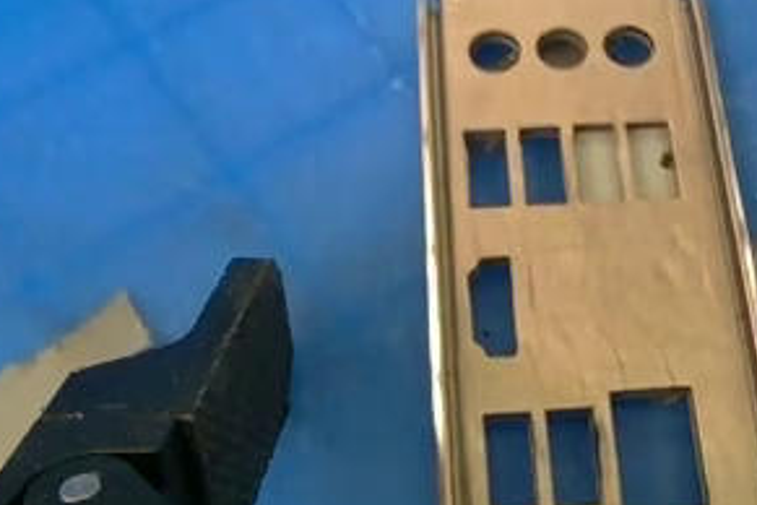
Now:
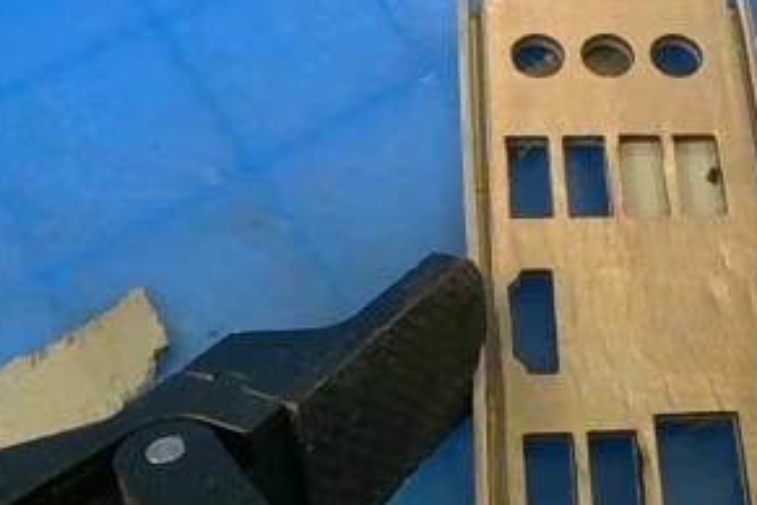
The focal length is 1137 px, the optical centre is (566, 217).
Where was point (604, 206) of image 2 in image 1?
[561, 194]
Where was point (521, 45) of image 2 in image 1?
[479, 43]
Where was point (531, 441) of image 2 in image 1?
[492, 420]
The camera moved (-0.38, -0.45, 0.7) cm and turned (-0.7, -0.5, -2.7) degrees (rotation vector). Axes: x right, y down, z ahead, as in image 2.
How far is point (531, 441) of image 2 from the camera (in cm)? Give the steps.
Match in image 1: (492, 420)
Lens distortion: small
Corrected for the turn = (492, 420) rotated by (0.7, 0.5, 2.7) degrees = (493, 402)
Shift in y = 402 − 441 = -39 px
Pixels from centre = 402 − 217 = 185 px
Depth = (focal length × move down − pixels from centre × move ahead) ÷ shift = (1137 × (-0.45) − 185 × 0.7) ÷ (-39) = (-511.65 − 129.5) ÷ (-39) = -641.15 ÷ (-39) = 16.4 cm
